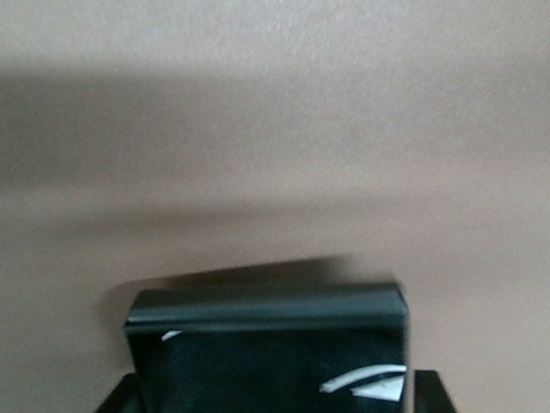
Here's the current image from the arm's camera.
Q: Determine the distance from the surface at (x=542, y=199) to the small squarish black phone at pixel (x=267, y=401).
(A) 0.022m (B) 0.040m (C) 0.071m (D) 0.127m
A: (D)
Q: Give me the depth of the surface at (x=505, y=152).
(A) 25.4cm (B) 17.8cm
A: (B)
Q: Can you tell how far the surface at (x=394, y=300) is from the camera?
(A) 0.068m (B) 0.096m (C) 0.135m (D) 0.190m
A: (C)
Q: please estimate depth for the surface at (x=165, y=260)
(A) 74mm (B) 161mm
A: (B)
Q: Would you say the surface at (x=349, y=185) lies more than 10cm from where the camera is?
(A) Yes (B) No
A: (A)
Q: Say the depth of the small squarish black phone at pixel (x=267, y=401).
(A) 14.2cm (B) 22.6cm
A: (A)
